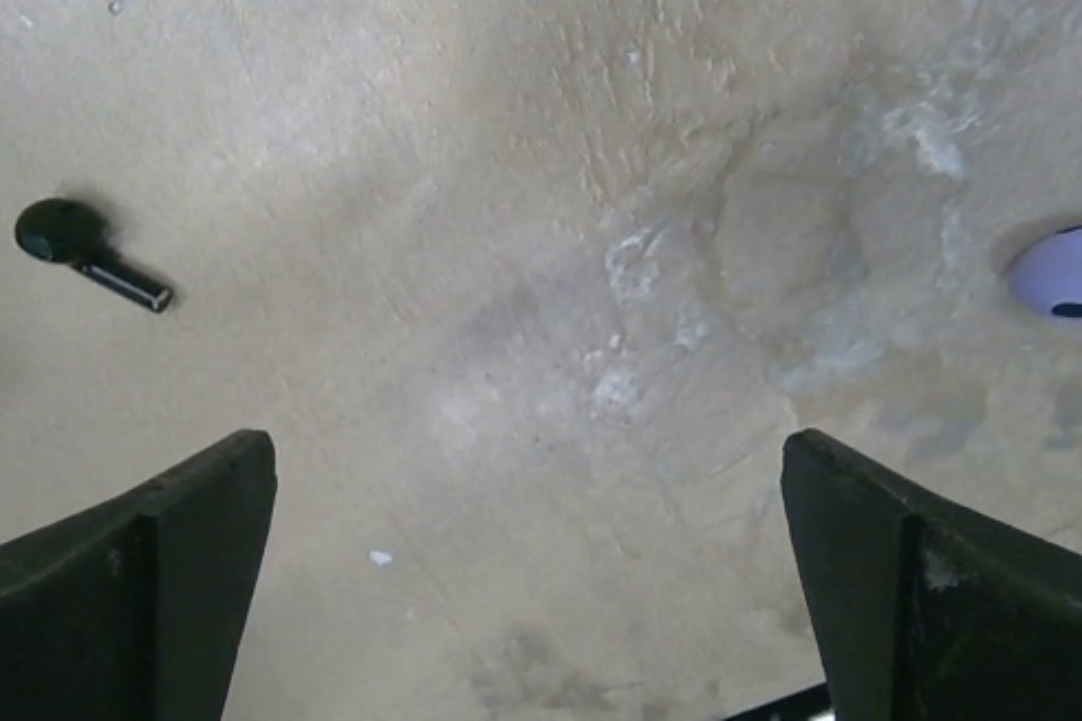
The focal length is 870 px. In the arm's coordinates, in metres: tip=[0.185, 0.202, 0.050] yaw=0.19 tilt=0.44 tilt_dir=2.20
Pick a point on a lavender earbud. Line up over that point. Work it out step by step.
Lavender earbud: pixel (1056, 281)
Spot straight below the gripper: (566, 345)
Error right in the image ≈ 0.087 m
Error up in the image ≈ 0.026 m
Image right, in the arm's axes = (cos(yaw), sin(yaw)) = (cos(0.19), sin(0.19)) = (0.982, 0.189)
Image up, in the arm's axes = (-sin(yaw), cos(yaw)) = (-0.189, 0.982)
Move = error right × image right + error up × image up = 0.087 × (0.982, 0.189) + 0.026 × (-0.189, 0.982) = (0.081, 0.042) m
Goal = tip + move = (0.185, 0.202) + (0.081, 0.042) = (0.266, 0.244) m
Distance to move = √(0.081² + 0.042²) = 0.091 m
Lined up before the move (within 0.02 m)? 0.091 ≥ 0.02, so no
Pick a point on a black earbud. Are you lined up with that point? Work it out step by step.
Black earbud: pixel (62, 232)
Spot straight below the gripper: (566, 345)
Error right in the image ≈ -0.102 m
Error up in the image ≈ 0.025 m
Image right, in the arm's axes = (cos(yaw), sin(yaw)) = (cos(0.19), sin(0.19)) = (0.982, 0.189)
Image up, in the arm's axes = (-sin(yaw), cos(yaw)) = (-0.189, 0.982)
Move = error right × image right + error up × image up = -0.102 × (0.982, 0.189) + 0.025 × (-0.189, 0.982) = (-0.105, 0.005) m
Goal = tip + move = (0.185, 0.202) + (-0.105, 0.005) = (0.080, 0.207) m
Distance to move = √((-0.105)² + 0.005²) = 0.105 m
Lined up (within 0.02 m)? 0.105 ≥ 0.02, so no
